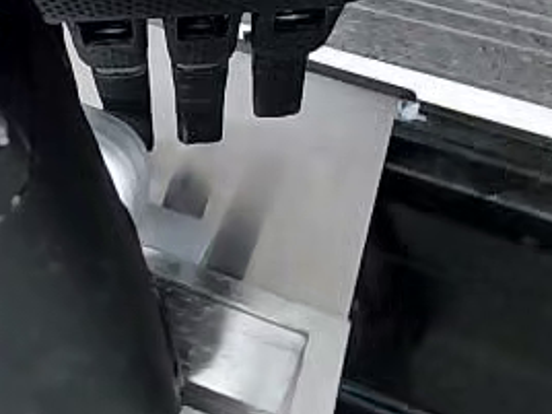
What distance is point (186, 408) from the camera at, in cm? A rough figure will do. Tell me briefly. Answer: Looks like 14 centimetres.
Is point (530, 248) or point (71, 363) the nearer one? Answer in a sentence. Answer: Point (71, 363) is closer to the camera.
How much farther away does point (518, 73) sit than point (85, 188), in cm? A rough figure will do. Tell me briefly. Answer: 63 centimetres farther.
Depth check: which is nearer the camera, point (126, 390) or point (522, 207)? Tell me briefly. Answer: Closer: point (126, 390)
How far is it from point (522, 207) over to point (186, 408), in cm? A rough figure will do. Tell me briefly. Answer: Best guess: 32 centimetres.
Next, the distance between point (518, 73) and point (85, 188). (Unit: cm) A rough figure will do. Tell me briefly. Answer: About 69 centimetres apart.
